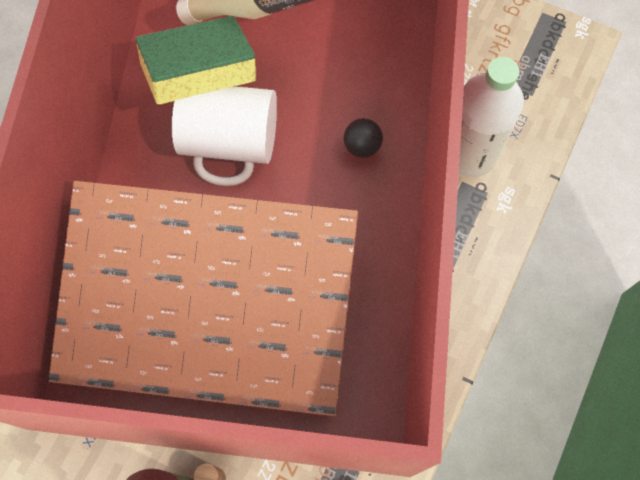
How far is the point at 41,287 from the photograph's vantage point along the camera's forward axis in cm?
74.8

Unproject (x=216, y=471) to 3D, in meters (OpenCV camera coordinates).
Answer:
(-0.098, 0.219, 0.703)

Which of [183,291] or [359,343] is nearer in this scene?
[183,291]

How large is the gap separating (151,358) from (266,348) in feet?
0.375

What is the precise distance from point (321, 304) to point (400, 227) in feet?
0.552

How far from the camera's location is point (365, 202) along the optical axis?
85.8cm

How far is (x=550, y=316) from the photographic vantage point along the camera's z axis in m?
1.604

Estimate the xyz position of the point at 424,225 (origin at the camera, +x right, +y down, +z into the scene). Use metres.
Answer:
(0.111, -0.015, 0.788)

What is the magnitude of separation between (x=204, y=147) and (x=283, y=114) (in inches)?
5.28

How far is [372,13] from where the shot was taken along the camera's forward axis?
3.113 ft

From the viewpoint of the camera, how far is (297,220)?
733 millimetres

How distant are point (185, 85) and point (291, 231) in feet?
0.640

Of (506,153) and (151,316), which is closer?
(151,316)

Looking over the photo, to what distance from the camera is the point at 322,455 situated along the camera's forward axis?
620 millimetres

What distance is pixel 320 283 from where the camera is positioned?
0.729 m

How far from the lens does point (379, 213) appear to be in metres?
0.853

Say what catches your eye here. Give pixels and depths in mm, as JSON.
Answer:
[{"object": "sponge", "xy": [196, 59], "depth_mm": 775}, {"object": "mug", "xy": [226, 129], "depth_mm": 790}]
